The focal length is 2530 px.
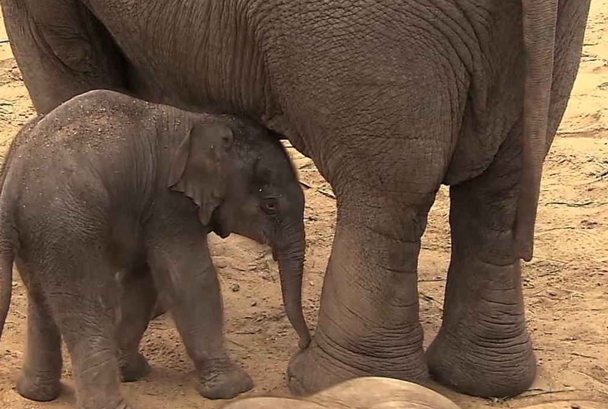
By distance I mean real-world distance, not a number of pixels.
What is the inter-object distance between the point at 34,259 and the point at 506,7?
1530 millimetres

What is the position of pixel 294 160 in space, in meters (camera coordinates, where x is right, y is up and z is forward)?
(-0.05, 0.21, 12.20)

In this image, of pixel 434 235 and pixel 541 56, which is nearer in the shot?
pixel 541 56

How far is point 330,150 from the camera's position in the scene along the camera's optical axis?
22.2 feet

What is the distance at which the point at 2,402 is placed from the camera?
7.65 m

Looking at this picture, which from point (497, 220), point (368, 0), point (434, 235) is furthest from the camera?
point (434, 235)

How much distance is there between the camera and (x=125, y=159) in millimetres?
7069

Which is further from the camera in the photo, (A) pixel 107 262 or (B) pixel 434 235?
(B) pixel 434 235

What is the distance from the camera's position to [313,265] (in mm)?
9761

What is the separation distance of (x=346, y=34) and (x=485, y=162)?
0.81 m

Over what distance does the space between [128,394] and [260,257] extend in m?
2.27

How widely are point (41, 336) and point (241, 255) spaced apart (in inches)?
102

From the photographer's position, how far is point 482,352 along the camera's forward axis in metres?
7.74

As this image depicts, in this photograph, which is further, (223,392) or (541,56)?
(223,392)

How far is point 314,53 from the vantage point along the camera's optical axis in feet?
21.1

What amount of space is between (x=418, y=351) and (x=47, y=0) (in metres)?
1.78

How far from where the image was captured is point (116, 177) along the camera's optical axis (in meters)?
7.03

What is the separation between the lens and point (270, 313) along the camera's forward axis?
9016 mm

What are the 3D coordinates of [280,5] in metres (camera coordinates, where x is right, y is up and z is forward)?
(-0.06, 0.51, 6.42)

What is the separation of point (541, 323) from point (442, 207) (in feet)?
7.49

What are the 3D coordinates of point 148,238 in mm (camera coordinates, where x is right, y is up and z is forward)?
(-449, -98, 7332)

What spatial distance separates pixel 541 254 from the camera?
983cm

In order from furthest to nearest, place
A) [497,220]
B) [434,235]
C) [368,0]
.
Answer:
[434,235], [497,220], [368,0]
